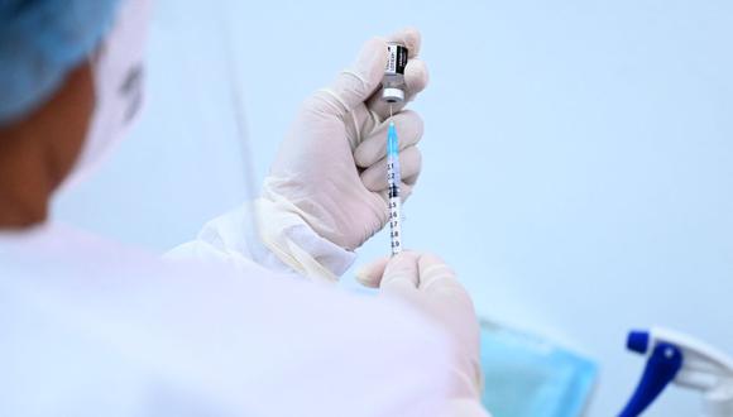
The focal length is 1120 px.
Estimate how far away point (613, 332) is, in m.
0.715
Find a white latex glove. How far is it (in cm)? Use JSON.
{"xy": [341, 158], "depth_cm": 68.4}
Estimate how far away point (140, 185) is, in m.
0.456
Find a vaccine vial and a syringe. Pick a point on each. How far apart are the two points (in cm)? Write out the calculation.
Vaccine vial: at (394, 73), depth ≈ 67.3 cm
Syringe: at (393, 188), depth ≈ 66.9 cm
Gap in the image plane ≈ 6.9 cm
Depth gap = 67.3 - 66.9 = 0.4 cm
Distance = √(gap in the image plane² + depth gap²) = √(6.9² + 0.4²) = 6.9 cm
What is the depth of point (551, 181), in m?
0.762
